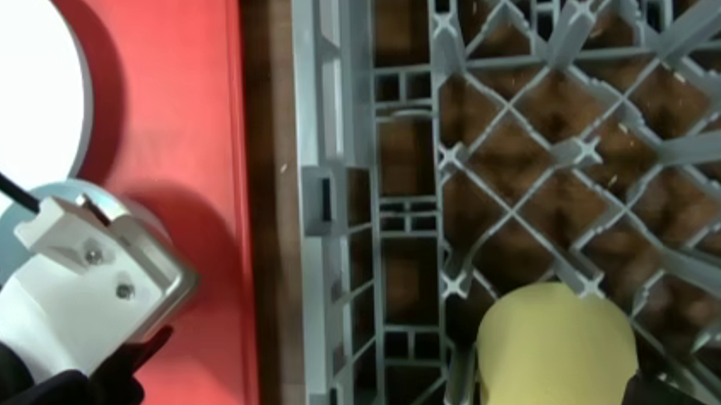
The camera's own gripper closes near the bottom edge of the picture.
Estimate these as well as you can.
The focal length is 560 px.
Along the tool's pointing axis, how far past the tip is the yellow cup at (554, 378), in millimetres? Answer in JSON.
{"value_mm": 93}
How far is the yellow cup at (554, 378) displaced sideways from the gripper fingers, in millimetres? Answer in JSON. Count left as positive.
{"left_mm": -76}
